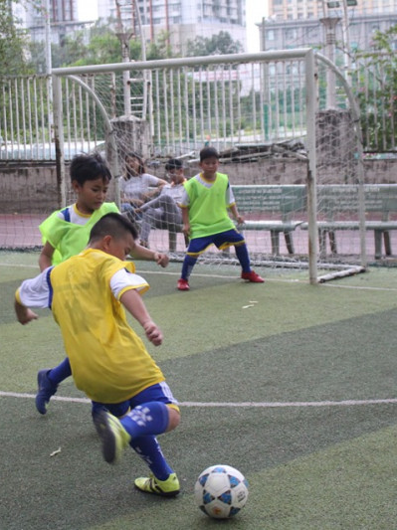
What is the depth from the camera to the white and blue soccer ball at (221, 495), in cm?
399.8
